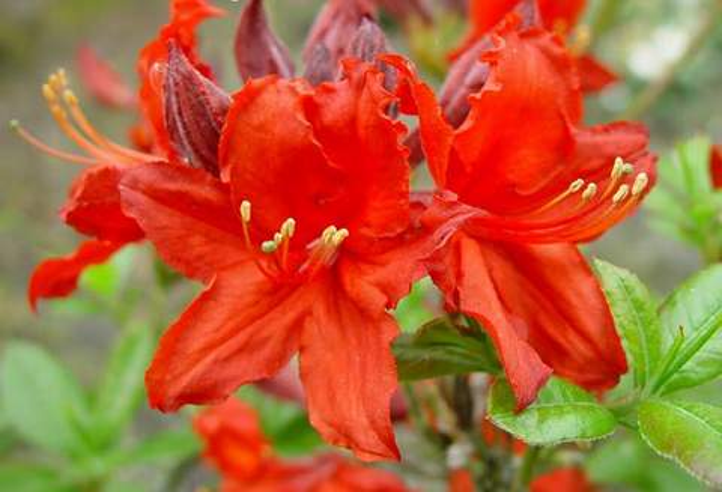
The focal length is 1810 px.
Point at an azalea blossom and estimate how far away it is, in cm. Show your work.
Position in the image: (289, 253)
Edge pixels: (298, 82), (316, 428)
Span in pixels = √((316 − 298)² + (428 − 82)²) = 346 px
Actual span ≈ 6.3 cm
Distance from the camera = focal length × actual span / span in pixels = 1810 × 6.3 / 346 = 33.0 cm
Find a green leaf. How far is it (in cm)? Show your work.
Position in the image: (634, 319)
Edge pixels: (609, 264), (652, 376)
Span in pixels = √((652 − 609)² + (376 − 264)²) = 120 px
Actual span ≈ 2.2 cm
Distance from the camera = focal length × actual span / span in pixels = 1810 × 2.2 / 120 = 33.2 cm
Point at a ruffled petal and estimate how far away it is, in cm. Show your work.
Position in the image: (349, 373)
Edge pixels: (331, 280), (366, 459)
Span in pixels = √((366 − 331)² + (459 − 280)²) = 182 px
Actual span ≈ 3.3 cm
Distance from the camera = focal length × actual span / span in pixels = 1810 × 3.3 / 182 = 32.8 cm
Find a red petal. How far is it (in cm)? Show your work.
Position in the image: (318, 157)
Edge pixels: (226, 125), (408, 188)
Span in pixels = √((408 − 226)² + (188 − 125)²) = 193 px
Actual span ≈ 3.5 cm
Distance from the camera = focal length × actual span / span in pixels = 1810 × 3.5 / 193 = 32.8 cm
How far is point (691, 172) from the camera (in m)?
0.426
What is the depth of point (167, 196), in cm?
32.9
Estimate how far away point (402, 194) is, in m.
0.328
